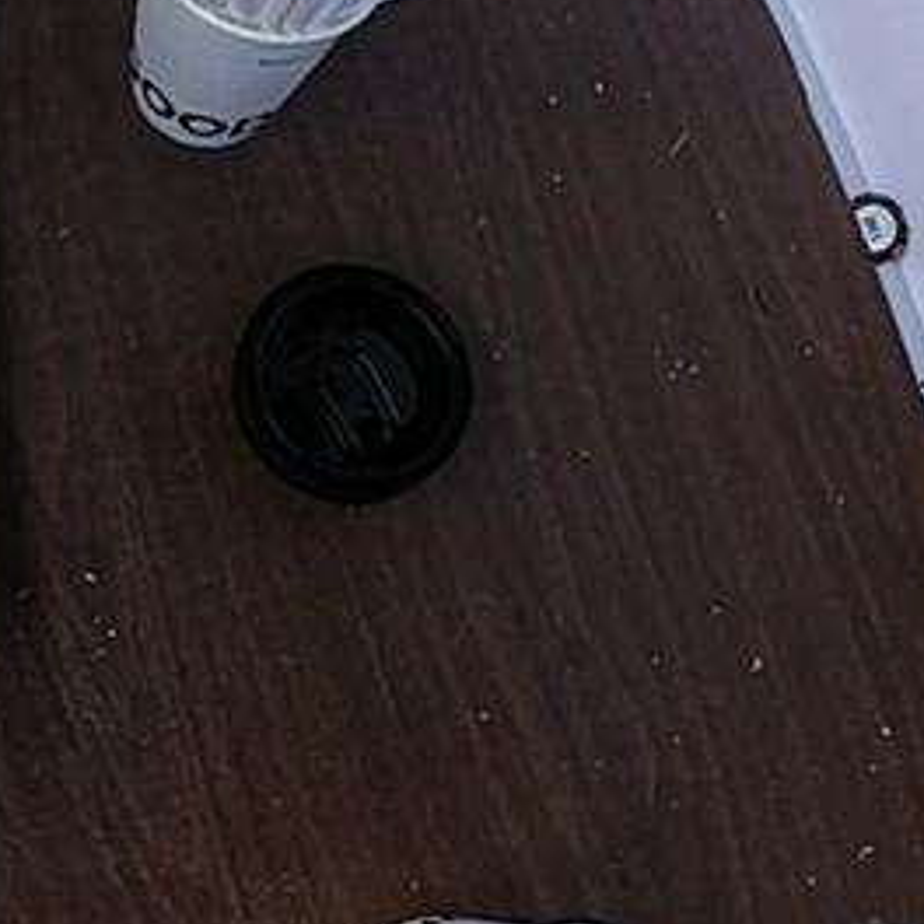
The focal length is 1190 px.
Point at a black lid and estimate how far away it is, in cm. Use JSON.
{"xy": [355, 390], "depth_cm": 45.4}
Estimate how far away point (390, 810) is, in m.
0.43
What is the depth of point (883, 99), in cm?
59.9
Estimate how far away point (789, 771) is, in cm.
49.4
